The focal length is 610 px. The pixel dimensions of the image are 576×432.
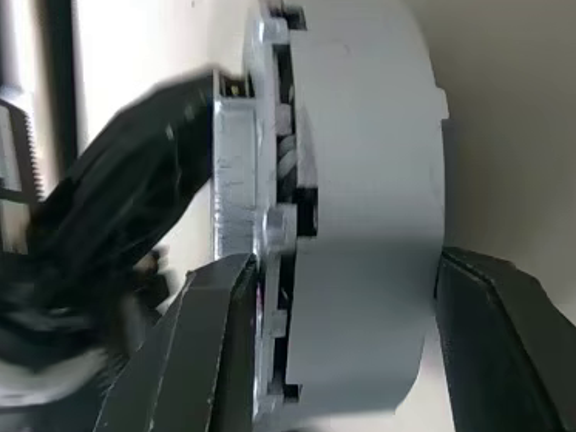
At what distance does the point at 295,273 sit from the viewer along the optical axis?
0.091m

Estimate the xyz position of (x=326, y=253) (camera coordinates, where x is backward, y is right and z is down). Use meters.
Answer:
(-0.090, 0.006, 0.006)

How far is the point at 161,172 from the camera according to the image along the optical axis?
146 millimetres

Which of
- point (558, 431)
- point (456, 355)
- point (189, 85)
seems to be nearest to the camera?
point (558, 431)

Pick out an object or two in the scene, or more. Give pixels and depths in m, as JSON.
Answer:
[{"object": "motor housing", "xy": [366, 190], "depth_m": 0.089}, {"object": "lid", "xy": [237, 176], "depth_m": 0.101}]

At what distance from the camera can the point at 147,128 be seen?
0.143 m

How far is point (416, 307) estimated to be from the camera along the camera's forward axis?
0.316ft

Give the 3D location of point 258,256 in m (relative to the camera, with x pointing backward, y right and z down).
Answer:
(-0.095, -0.005, 0.006)

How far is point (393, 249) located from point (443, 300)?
11 millimetres

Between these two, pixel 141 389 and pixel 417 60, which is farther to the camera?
pixel 417 60

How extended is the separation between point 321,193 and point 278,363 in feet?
0.100

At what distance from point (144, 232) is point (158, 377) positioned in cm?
9.1

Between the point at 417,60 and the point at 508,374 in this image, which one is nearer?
the point at 508,374

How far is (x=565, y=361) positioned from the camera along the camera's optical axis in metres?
0.067

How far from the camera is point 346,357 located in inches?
3.90

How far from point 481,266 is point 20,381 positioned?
13.9 cm

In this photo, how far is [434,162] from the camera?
0.091 m

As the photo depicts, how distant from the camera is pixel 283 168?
0.298 ft
